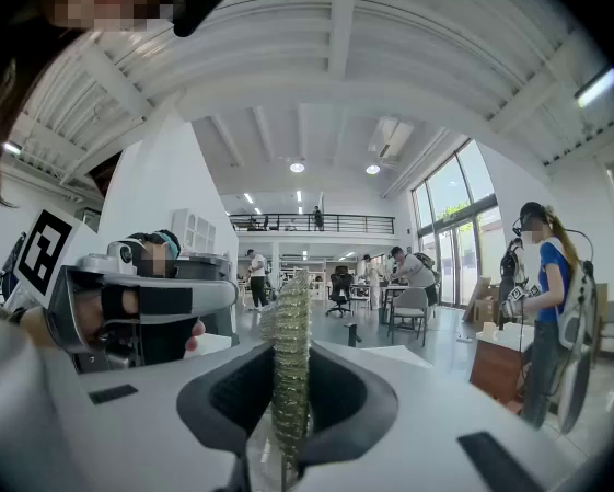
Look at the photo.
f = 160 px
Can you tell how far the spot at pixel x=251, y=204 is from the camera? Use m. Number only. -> 7.453
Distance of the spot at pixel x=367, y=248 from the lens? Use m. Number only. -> 7.295
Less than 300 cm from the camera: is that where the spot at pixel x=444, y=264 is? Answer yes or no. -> No.
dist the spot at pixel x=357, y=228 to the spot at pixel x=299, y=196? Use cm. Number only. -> 299.7
